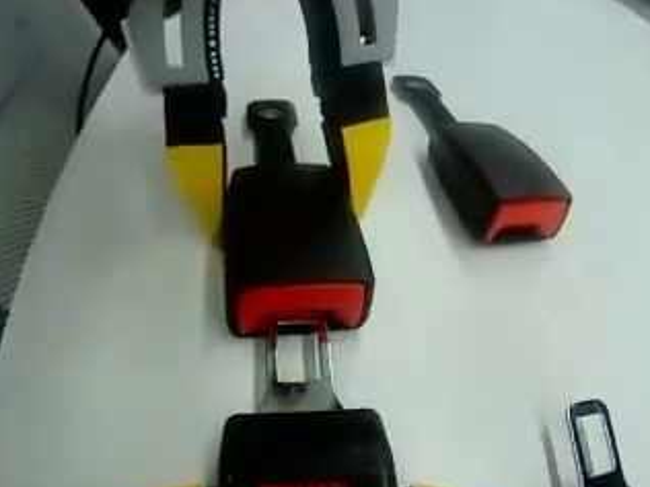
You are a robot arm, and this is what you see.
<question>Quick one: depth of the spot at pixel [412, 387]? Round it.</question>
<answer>6in</answer>
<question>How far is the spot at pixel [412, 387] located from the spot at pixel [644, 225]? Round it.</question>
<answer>9in</answer>
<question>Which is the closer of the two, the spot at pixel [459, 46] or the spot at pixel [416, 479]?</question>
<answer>The spot at pixel [416, 479]</answer>
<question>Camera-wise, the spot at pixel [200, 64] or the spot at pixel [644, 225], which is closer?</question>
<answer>The spot at pixel [200, 64]</answer>
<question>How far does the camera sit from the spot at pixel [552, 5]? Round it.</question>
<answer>21in</answer>
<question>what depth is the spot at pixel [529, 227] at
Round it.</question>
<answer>7in</answer>
